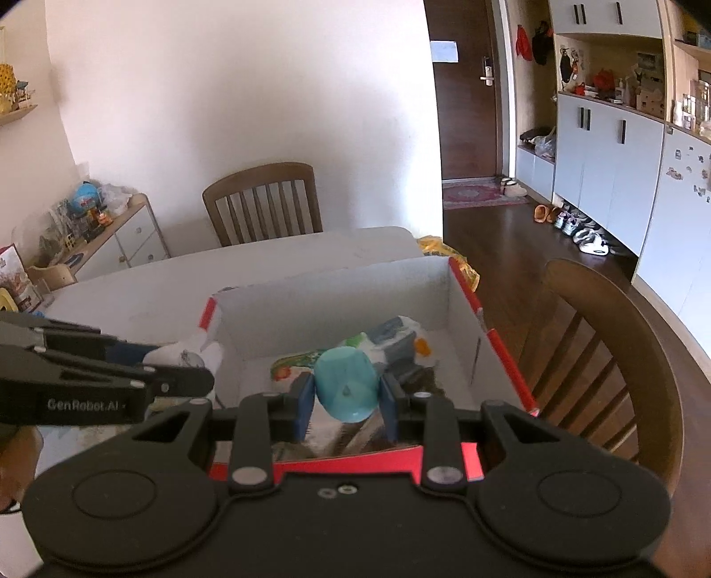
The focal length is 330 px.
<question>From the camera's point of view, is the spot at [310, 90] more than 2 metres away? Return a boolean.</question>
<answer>false</answer>
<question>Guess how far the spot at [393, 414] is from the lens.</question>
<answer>around 0.11 metres</answer>
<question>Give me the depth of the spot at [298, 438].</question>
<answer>around 0.10 metres</answer>
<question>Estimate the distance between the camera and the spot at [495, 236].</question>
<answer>around 2.08 metres</answer>
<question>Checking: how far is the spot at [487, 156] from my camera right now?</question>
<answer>around 2.72 metres</answer>
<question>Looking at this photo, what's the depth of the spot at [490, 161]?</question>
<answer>around 2.74 metres</answer>
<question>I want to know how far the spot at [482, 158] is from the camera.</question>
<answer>around 2.73 metres</answer>
